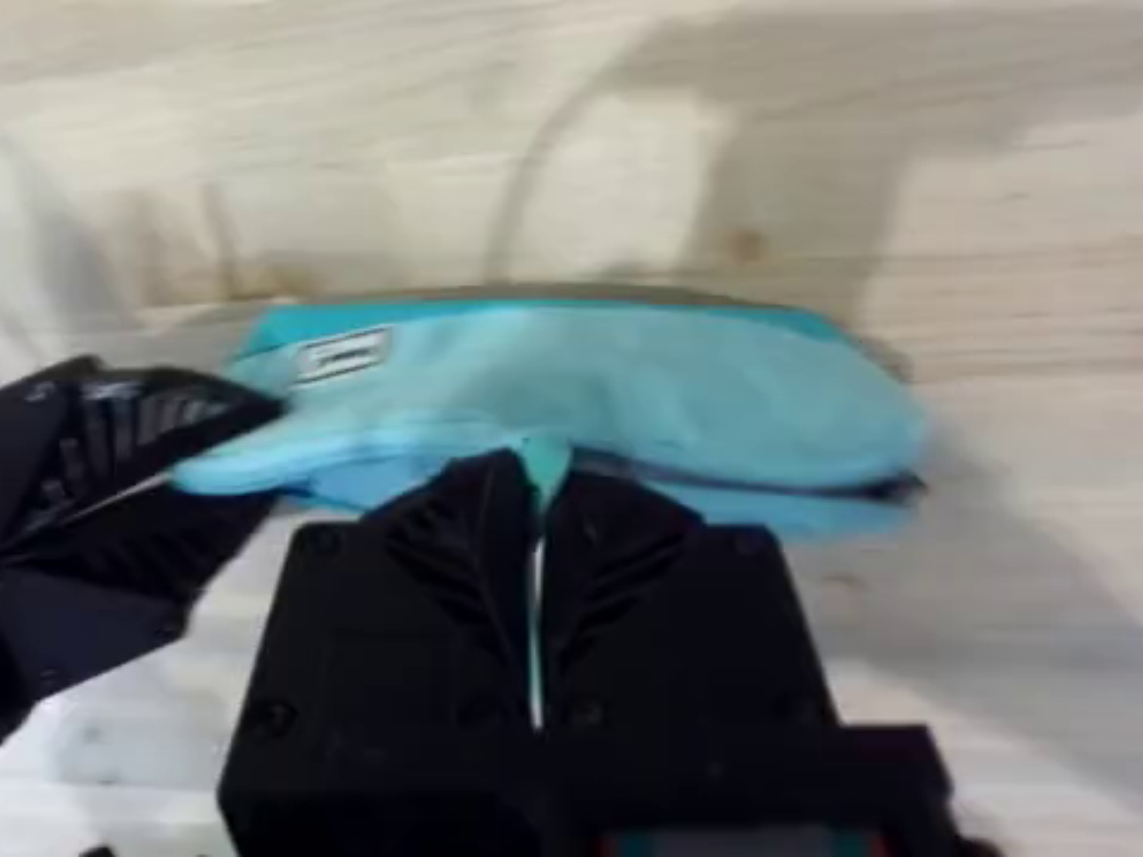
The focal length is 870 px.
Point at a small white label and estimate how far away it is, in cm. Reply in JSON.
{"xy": [339, 355], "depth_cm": 29.9}
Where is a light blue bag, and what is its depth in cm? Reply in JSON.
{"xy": [725, 403], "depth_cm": 26.1}
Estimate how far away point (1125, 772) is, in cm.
32.4
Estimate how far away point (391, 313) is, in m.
0.32
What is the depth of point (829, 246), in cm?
29.7
